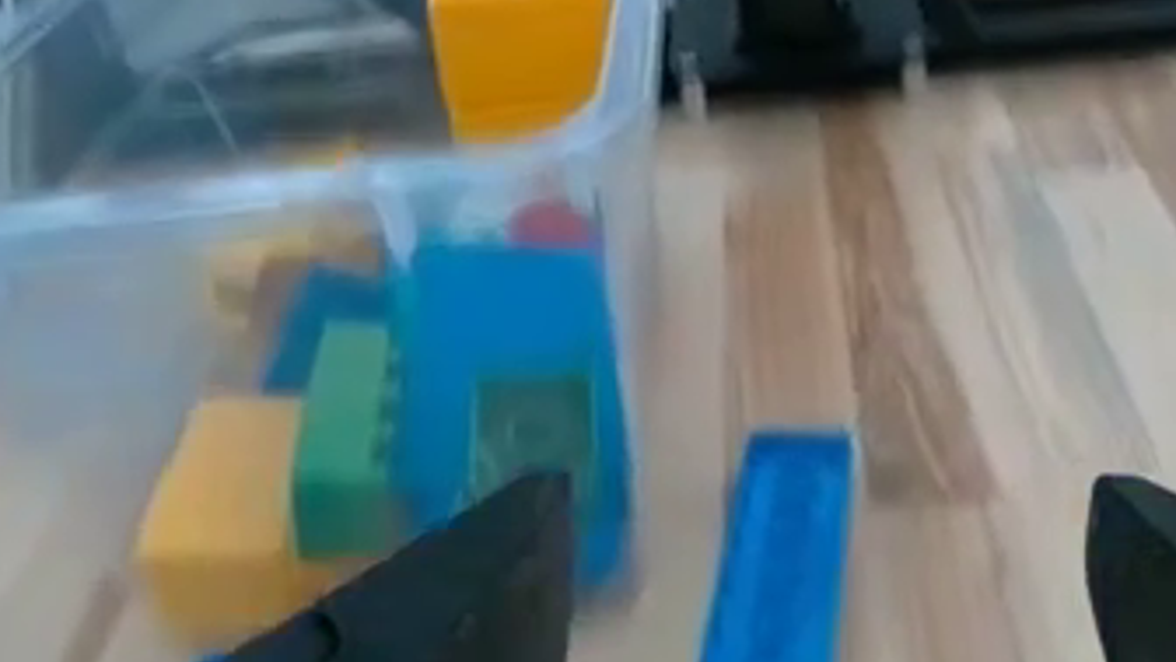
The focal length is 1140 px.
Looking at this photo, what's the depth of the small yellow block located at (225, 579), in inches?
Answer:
12.0 in
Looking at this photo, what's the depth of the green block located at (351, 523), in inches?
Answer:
11.6 in
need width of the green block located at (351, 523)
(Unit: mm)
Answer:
23 mm
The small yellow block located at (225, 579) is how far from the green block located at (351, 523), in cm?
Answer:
4.3 cm
